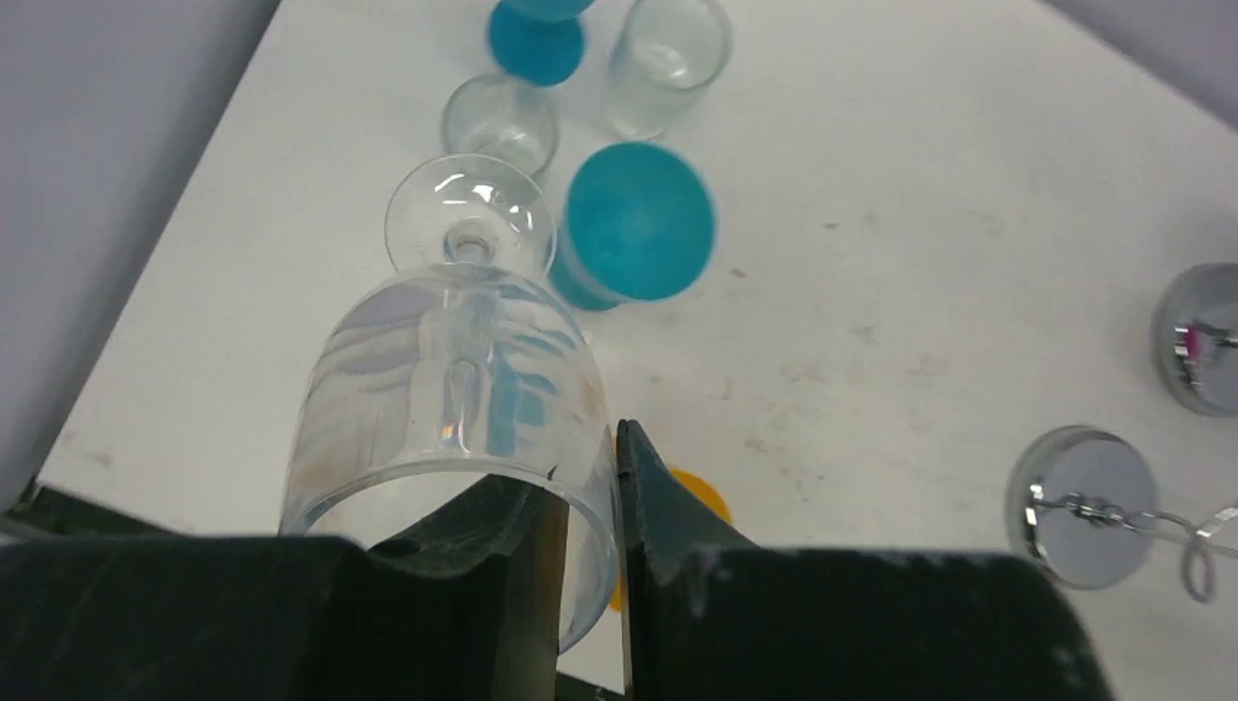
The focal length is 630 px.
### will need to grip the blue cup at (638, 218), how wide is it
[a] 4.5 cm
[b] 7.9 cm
[b] 7.9 cm

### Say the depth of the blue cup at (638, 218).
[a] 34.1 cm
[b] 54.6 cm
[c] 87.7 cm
[a] 34.1 cm

